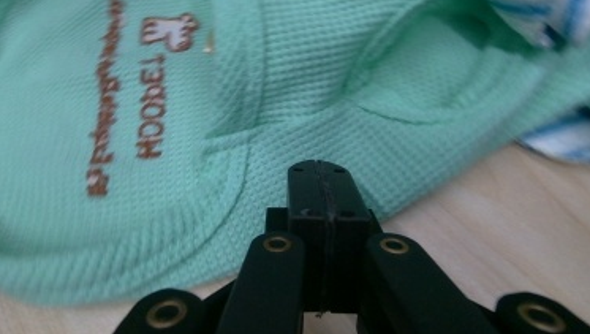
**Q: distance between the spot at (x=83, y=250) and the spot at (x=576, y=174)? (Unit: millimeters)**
157 millimeters

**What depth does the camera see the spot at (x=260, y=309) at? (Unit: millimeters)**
54 millimeters

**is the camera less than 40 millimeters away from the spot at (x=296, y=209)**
no

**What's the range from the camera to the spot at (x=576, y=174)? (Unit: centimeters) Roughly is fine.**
12 centimeters

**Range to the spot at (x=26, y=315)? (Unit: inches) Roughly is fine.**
4 inches

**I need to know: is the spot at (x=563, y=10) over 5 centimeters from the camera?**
yes

